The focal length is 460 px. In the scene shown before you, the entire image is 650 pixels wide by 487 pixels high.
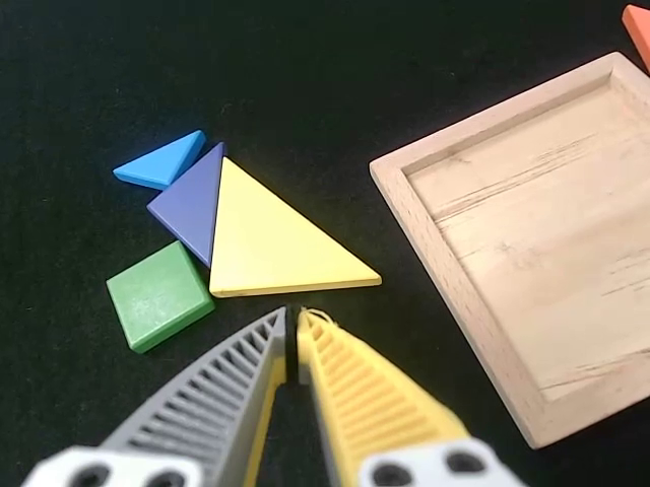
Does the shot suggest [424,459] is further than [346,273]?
No

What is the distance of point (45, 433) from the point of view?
0.566ft

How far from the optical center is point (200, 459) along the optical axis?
7.6 cm

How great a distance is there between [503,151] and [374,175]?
0.05m

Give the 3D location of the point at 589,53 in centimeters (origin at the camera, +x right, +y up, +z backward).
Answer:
(11.4, 8.3, -19.8)

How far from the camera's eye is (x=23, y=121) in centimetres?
25.6

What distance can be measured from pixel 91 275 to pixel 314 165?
10.8cm

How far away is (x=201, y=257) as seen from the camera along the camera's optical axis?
185 millimetres

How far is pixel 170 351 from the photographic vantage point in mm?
177

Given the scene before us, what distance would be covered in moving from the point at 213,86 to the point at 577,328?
0.20 meters

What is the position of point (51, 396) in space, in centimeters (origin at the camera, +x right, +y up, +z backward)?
(-10.6, -5.9, -17.9)

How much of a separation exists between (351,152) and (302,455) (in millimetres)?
122

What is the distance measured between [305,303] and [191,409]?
0.09 m

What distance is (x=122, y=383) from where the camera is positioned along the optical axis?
0.17 m

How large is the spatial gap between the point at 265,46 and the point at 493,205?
14.8 centimetres

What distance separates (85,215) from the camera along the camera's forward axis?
216 mm

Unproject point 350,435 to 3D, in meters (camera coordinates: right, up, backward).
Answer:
(0.005, -0.035, -0.085)

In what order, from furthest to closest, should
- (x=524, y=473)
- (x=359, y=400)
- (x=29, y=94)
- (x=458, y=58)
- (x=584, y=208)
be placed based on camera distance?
(x=29, y=94)
(x=458, y=58)
(x=584, y=208)
(x=524, y=473)
(x=359, y=400)

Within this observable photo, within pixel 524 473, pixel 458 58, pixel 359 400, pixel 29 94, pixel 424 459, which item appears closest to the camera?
pixel 424 459

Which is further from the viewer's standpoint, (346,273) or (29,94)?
(29,94)

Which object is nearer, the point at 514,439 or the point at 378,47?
the point at 514,439

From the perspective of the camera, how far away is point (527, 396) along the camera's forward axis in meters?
0.14

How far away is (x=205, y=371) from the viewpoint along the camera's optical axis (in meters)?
0.10
